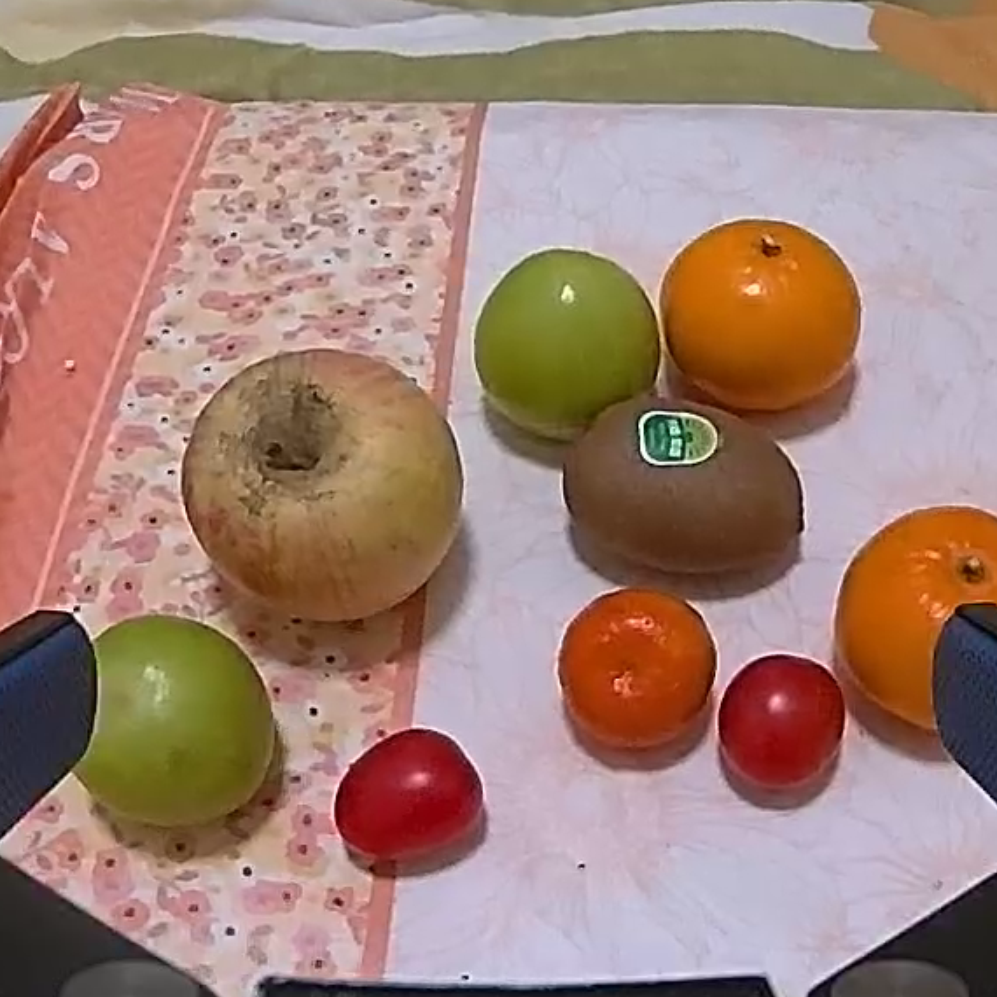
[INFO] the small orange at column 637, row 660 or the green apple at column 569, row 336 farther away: The green apple.
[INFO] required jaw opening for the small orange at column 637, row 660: 3.8 cm.
